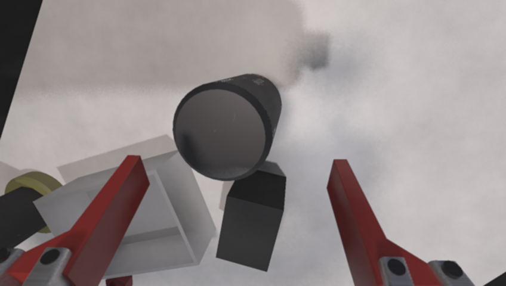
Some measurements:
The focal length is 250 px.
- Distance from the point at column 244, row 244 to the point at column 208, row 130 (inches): 5.5
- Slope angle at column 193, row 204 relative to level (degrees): 90
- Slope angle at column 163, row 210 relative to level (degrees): 0
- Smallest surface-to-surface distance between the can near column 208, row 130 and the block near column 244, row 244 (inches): 1.6
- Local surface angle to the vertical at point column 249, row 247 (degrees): 90
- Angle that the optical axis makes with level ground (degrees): 70
